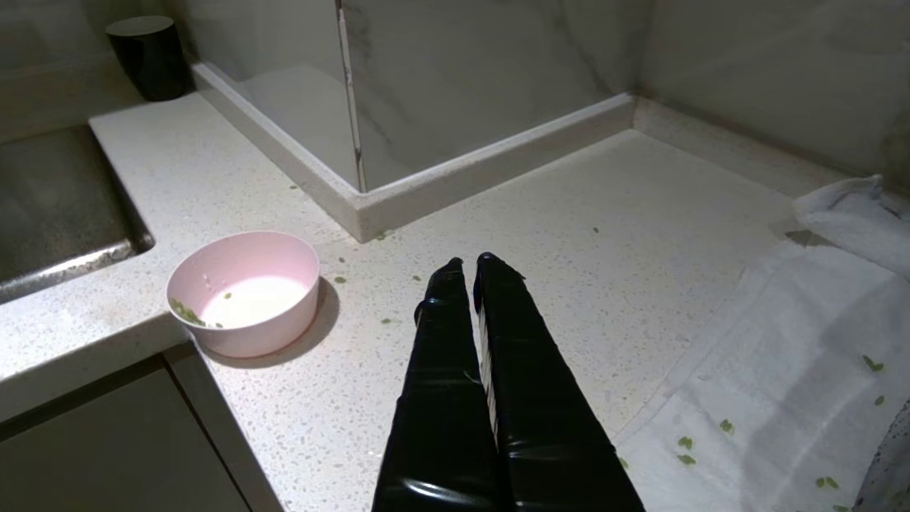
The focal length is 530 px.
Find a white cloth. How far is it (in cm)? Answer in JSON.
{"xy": [773, 373], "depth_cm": 39.2}
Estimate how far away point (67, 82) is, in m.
0.802
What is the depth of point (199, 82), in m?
0.774
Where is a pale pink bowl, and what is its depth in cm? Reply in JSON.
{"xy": [256, 266], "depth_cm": 48.0}
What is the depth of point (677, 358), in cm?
41.1
